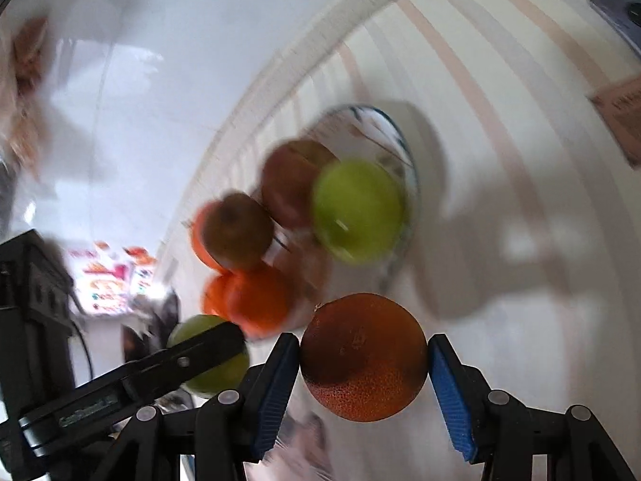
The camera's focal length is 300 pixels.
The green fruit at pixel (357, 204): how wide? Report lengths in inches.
2.1 inches
